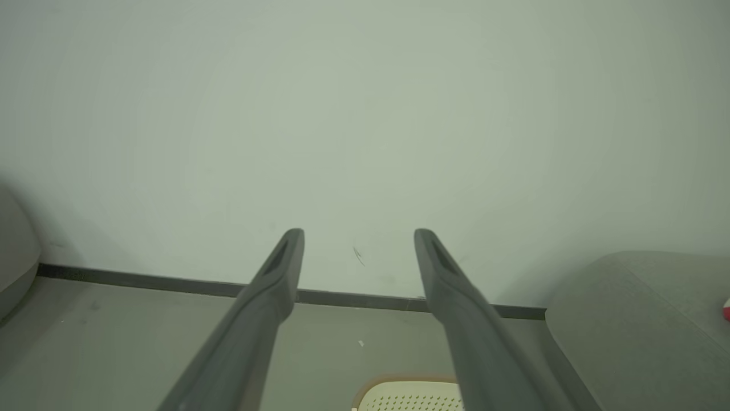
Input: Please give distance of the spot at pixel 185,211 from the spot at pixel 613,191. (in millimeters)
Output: ~934 mm
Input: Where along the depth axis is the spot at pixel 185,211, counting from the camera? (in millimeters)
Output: ~605 mm
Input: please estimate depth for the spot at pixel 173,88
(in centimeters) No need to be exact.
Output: ~48 cm
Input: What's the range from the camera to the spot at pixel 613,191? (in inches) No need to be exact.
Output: ~23 in
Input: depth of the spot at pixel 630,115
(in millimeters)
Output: ~504 mm
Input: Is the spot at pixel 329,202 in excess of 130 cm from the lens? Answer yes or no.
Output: no
